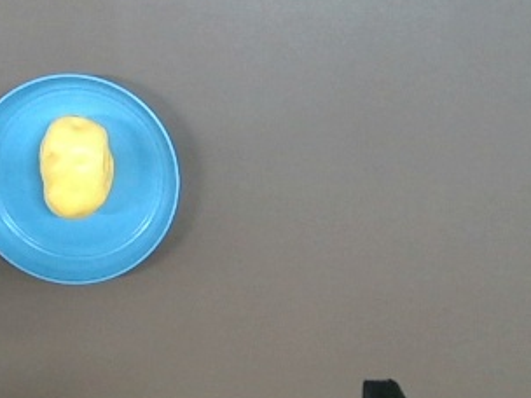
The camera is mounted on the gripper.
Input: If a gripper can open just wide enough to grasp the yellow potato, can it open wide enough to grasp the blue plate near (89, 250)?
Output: no
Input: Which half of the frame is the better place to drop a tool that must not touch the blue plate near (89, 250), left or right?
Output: right
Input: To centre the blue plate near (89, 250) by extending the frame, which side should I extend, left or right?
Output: left
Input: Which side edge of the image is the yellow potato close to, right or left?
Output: left
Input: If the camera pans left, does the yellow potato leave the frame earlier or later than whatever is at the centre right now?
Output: later
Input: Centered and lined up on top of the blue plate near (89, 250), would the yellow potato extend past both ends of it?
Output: no
